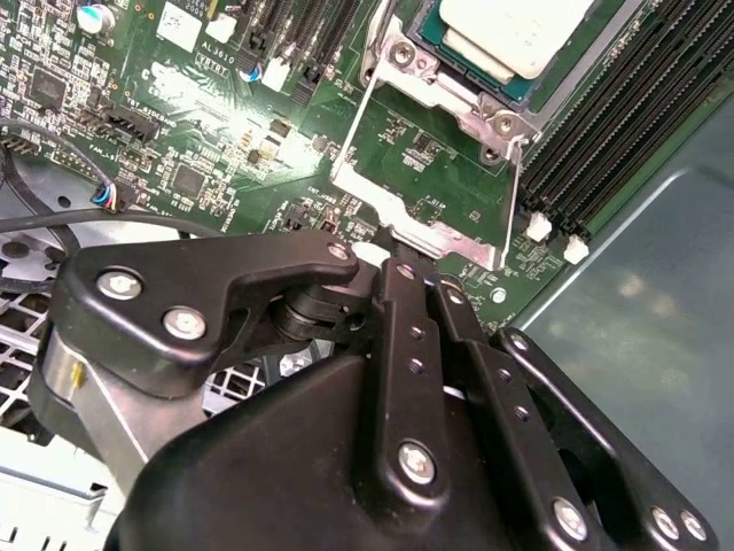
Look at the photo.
To pick up the chip at (47, 91), how wide is it across in inches?
approx. 0.5 inches

If I'm looking through this camera, how far away is the chip at (47, 91) in inches?
approx. 6.7 inches

